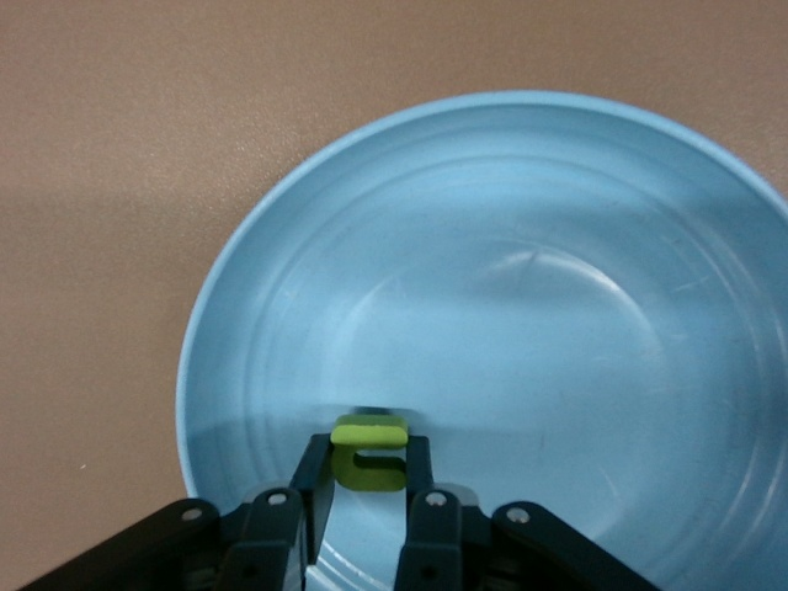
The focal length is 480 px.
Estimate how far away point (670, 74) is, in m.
0.145
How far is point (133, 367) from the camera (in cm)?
17.3
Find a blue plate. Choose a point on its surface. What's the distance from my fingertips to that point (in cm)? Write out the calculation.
Where the fingertips would meet: pixel (367, 481), depth: about 16.4 cm
Blue plate: pixel (543, 276), depth: about 15.3 cm
Forward = object depth - fingertip depth = 15.3 - 16.4 = -1.1 cm
Right of the fingertips: about 5.7 cm
Down from the fingertips: about -7.0 cm
Total distance = sqrt(forward^2 + right^2 + down^2) = sqrt((-1.1)^2 + 5.7^2 + (-7.0)^2) = 9.1 cm
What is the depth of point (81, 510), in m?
0.185
